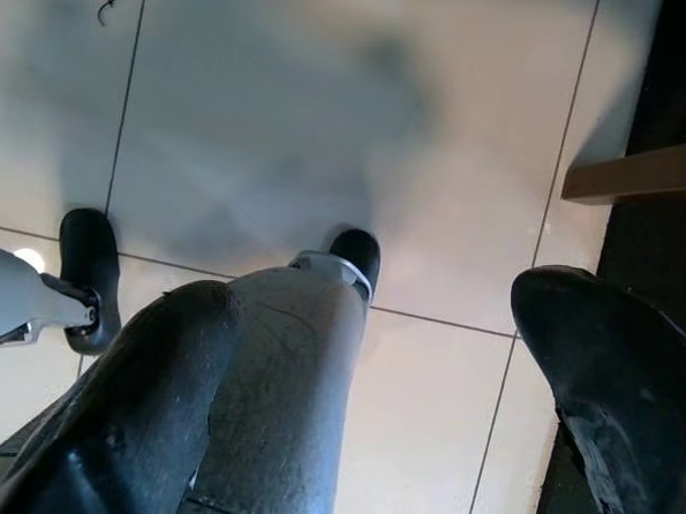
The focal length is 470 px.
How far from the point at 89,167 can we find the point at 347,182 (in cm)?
32.5

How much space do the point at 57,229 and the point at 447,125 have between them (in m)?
0.51

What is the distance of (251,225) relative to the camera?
0.59 m

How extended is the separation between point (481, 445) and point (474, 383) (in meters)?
0.08

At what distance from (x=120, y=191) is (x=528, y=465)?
25.60 inches

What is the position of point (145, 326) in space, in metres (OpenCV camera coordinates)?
(-0.032, 0.011, 0.075)

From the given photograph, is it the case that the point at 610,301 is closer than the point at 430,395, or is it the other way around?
the point at 610,301

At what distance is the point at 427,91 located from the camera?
0.57 meters

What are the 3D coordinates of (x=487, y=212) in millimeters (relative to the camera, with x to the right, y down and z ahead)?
(183, -57, 591)

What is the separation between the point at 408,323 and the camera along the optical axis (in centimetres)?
60.8

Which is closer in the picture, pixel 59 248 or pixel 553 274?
pixel 553 274

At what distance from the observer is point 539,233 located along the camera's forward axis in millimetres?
597

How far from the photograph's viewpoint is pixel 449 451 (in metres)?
0.62

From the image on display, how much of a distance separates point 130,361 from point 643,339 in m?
0.07

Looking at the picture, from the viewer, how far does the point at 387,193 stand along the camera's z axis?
58.6 cm

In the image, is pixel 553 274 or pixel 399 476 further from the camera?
pixel 399 476

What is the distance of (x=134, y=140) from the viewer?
0.58m

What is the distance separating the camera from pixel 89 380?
6.6 centimetres

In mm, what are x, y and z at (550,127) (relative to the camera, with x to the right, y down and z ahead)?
(263, -165, 587)

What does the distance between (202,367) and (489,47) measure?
606 mm

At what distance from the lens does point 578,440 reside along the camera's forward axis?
0.08m
